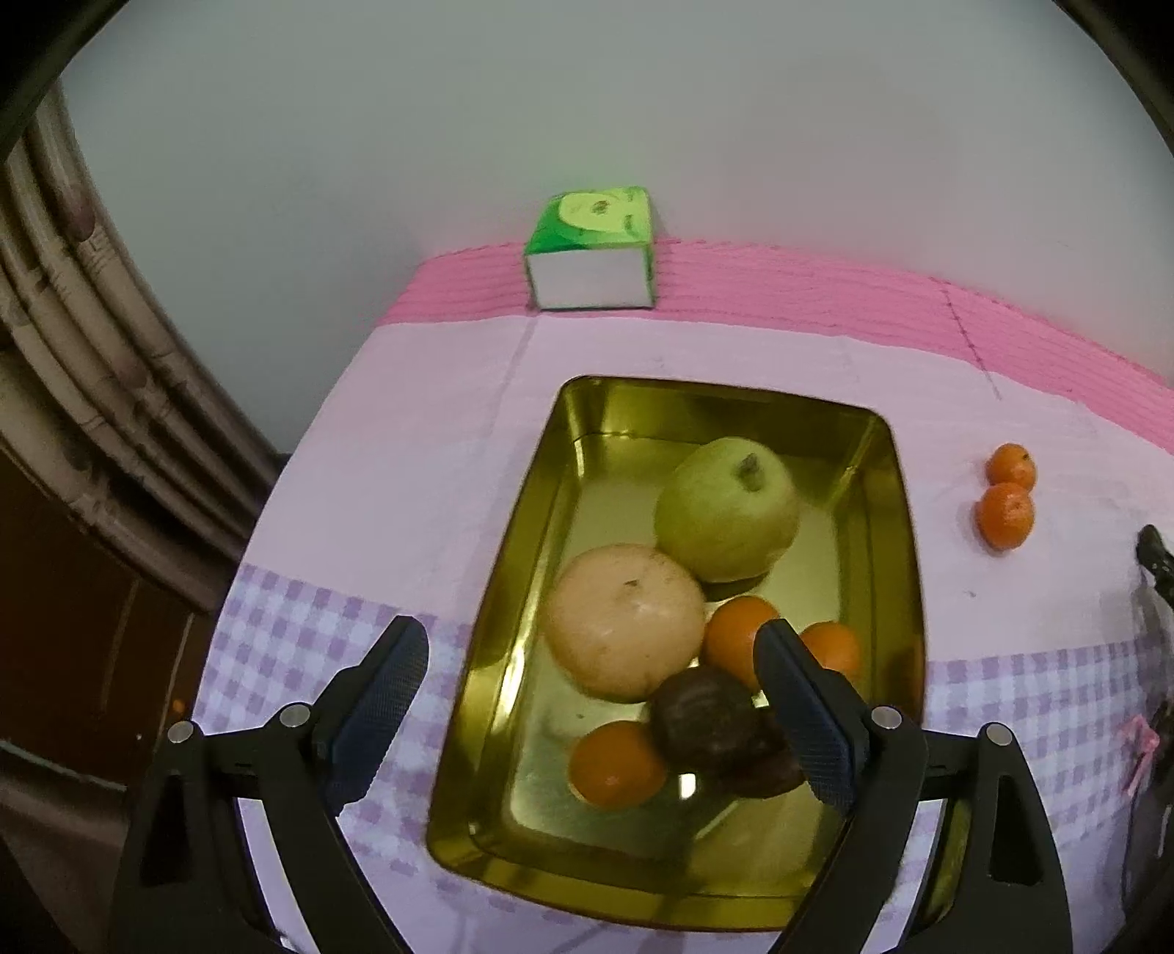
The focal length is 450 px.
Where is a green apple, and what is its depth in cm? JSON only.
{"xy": [727, 507], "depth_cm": 16.5}
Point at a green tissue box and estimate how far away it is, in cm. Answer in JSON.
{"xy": [591, 250], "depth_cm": 29.3}
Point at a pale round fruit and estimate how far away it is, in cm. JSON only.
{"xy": [624, 632], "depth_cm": 15.6}
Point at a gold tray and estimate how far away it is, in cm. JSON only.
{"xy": [514, 588], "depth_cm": 19.3}
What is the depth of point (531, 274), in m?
0.316
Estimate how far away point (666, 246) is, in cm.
38.7
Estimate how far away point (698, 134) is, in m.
0.296
